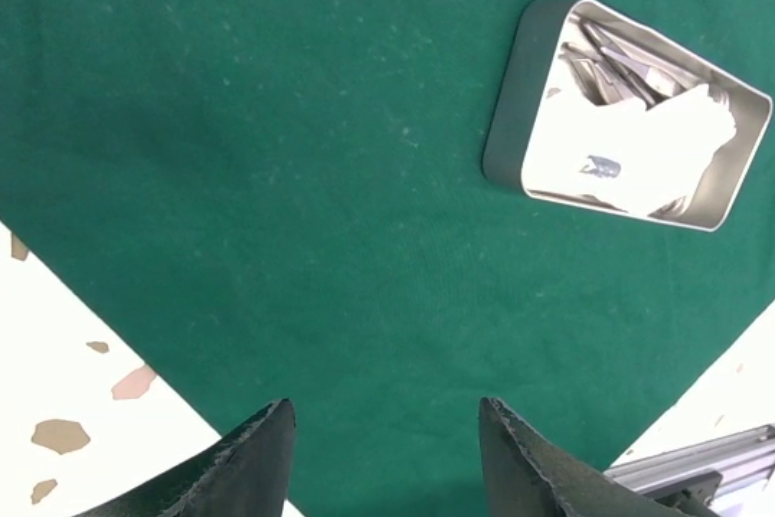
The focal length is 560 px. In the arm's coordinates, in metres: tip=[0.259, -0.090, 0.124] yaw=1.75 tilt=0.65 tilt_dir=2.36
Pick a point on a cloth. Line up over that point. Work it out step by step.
Cloth: pixel (234, 147)
Spot straight below the gripper: (250, 261)
Error right in the picture ~ -0.001 m
Error up in the picture ~ 0.047 m
Picture right, in the arm's axes = (cos(yaw), sin(yaw)) = (cos(1.75), sin(1.75)) = (-0.178, 0.984)
Picture up, in the arm's axes = (-sin(yaw), cos(yaw)) = (-0.984, -0.178)
Move = error right * picture right + error up * picture up = -0.001 * (-0.178, 0.984) + 0.047 * (-0.984, -0.178) = (-0.046, -0.009) m
New position = tip + move = (0.259, -0.090) + (-0.046, -0.009) = (0.213, -0.099) m
Distance to move = sqrt((-0.046)**2 + (-0.009)**2) = 0.047 m
Lined up already (within 0.02 m)? 0.047 >= 0.02, so no
